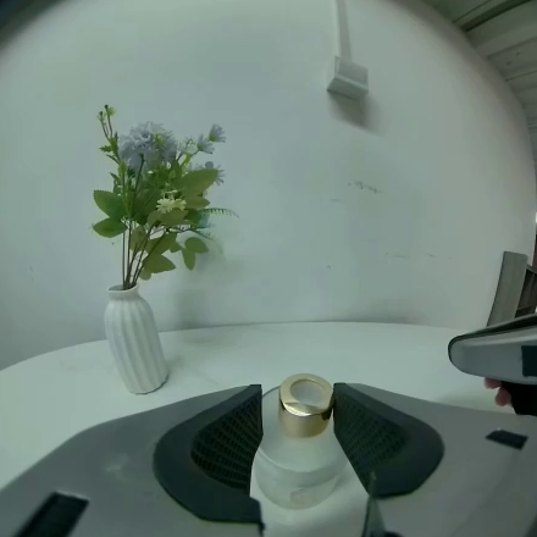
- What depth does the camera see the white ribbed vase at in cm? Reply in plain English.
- I'd say 15 cm.
